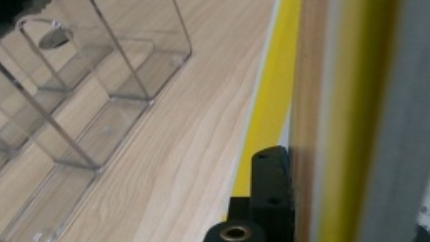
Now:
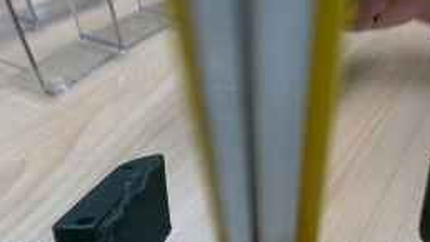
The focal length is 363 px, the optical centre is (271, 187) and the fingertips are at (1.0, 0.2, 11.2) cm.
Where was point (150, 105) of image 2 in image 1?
out of view
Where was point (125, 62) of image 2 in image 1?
[105, 183]
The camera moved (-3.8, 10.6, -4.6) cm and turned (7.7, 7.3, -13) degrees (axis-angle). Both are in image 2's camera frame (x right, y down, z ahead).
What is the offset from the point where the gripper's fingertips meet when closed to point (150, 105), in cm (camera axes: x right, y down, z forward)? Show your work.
Match in image 1: out of view, so can't triangulate
Depth ~ 26.7 cm
Right of the camera = (x - centre x) * depth / focal length = (150 - 271) * 26.7 / 363 = -8.9 cm
Down from the camera = (y - centre y) * depth / focal length = (105 - 187) * 26.7 / 363 = -6.0 cm
From the fingertips = (right, down, depth) - fingertips = (-8.9, -6.0, 26.7) - (1.0, 0.2, 11.2) = (-9.9, -6.2, 15.5) cm
Would the fingertips close on that exact spot? no
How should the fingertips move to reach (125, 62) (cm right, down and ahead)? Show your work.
Match in image 1: (105, 183)
Lens distortion: small
Corrected for the turn = (105, 183) rotated by (-7.7, -7.3, 13) degrees = (45, 188)
Shift in y = 188 - 62 = 126 px
Pixels from centre = 188 - 187 = 1 px
Depth = (focal length * move down - pixels from centre * move ahead) / shift = (363 * 10.6 - 1 * (-4.6)) / 126 = (3847.8 - (-4.6)) / 126 = 3852.4 / 126 = 30.6 cm
Right of the camera = (x - centre x) * depth / focal length = (125 - 271) * 30.6 / 363 = -12.3 cm
Down from the camera = (y - centre y) * depth / focal length = (62 - 187) * 30.6 / 363 = -10.5 cm
From the fingertips = (right, down, depth) - fingertips = (-12.3, -10.5, 30.6) - (1.0, 0.2, 11.2) = (-13.3, -10.7, 19.4) cm
Would the fingertips close on that exact spot? no
